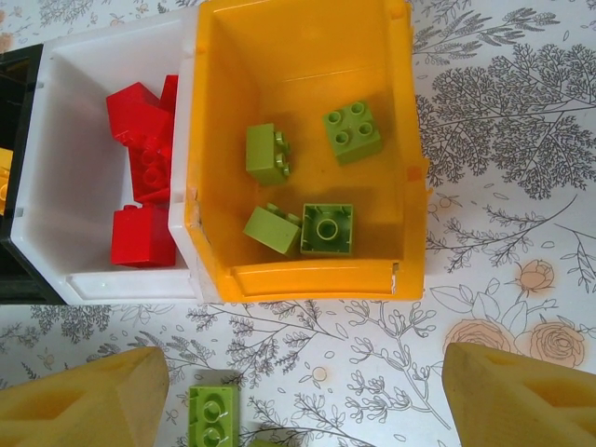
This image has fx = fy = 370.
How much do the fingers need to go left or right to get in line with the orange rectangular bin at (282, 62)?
Something like 0.5 inches to the left.
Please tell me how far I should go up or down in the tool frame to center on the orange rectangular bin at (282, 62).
2.6 inches up relative to the gripper axis.
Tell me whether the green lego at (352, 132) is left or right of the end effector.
From what I can see, right.
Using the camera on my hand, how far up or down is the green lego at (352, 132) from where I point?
Looks like 1.0 inches up.
